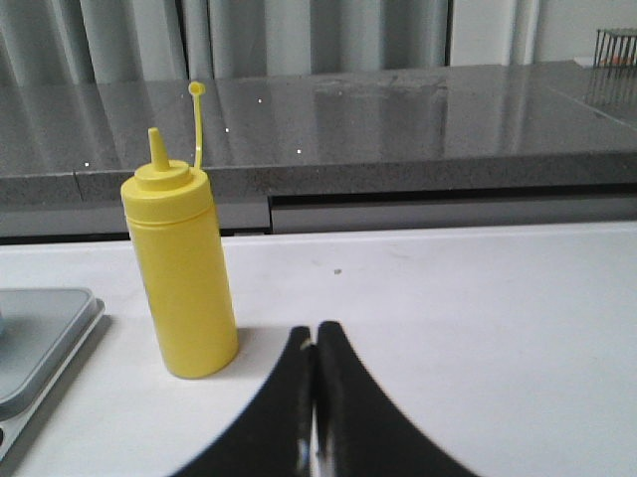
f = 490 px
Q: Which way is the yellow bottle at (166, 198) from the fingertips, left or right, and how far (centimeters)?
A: Best guess: 9.8 cm to the left.
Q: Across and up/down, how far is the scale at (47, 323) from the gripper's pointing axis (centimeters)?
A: Shift 22.6 cm to the left and 14.8 cm down.
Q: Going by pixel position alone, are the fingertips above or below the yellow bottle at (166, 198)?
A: In the image, the fingertips are below the yellow bottle at (166, 198).
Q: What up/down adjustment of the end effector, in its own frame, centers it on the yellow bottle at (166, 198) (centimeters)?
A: You'd move 2.2 cm down.
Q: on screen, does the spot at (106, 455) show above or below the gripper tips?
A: The spot at (106, 455) appears below the gripper tips in the image.
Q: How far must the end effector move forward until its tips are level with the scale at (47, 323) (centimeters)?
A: Still 26.1 cm.
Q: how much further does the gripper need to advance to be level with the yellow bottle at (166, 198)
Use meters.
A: Roughly 0.205 m.
